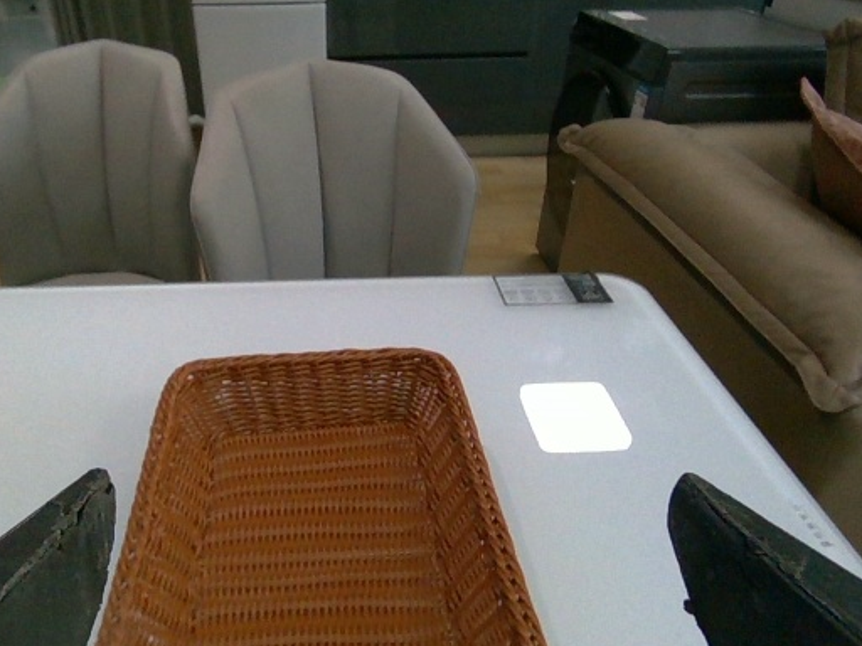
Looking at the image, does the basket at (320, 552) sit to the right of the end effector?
no
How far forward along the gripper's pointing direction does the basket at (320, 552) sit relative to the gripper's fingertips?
approx. 266 millimeters
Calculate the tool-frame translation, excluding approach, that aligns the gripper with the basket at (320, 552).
21 millimeters to the left; 305 millimeters down
